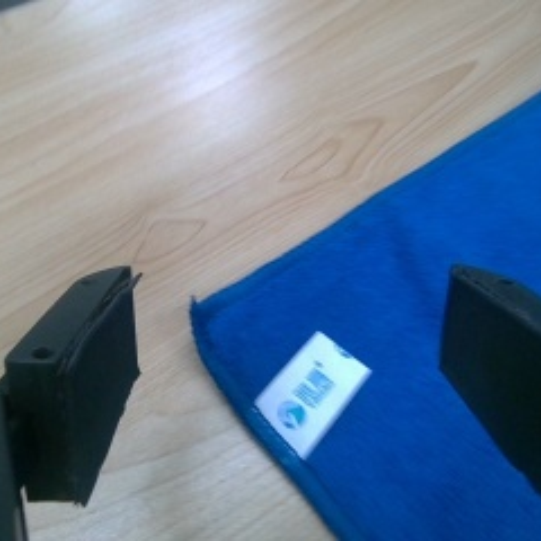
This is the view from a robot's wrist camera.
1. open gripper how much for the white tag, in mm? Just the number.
20
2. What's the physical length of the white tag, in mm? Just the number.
34
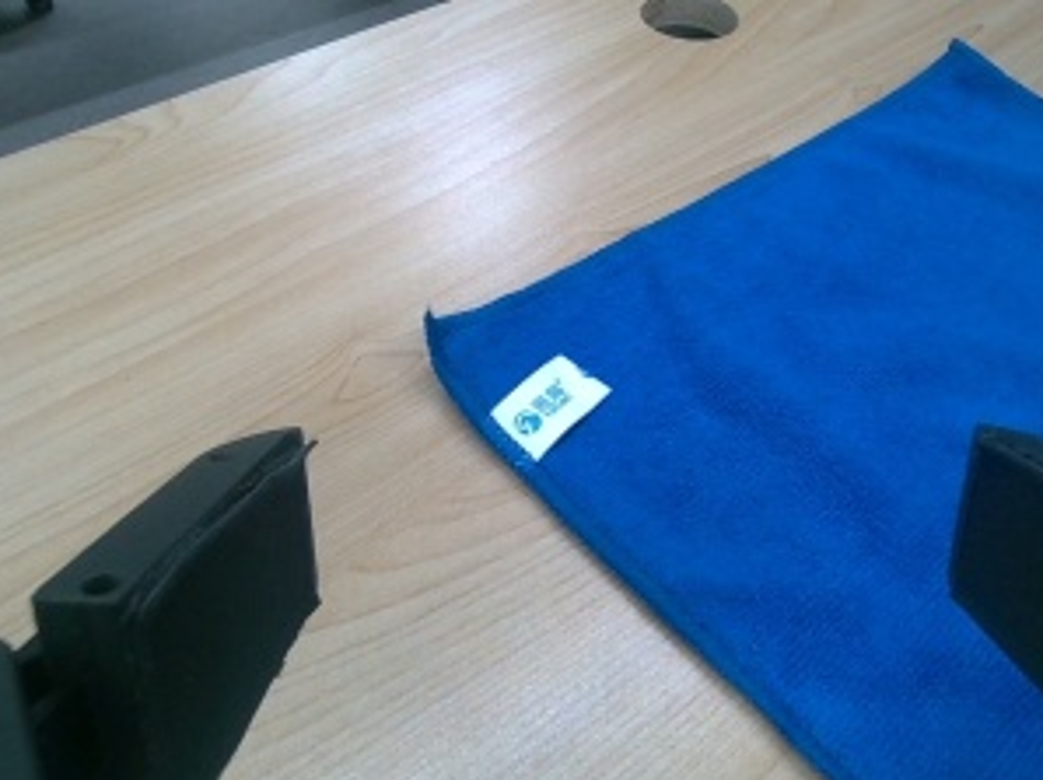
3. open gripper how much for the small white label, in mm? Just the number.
20
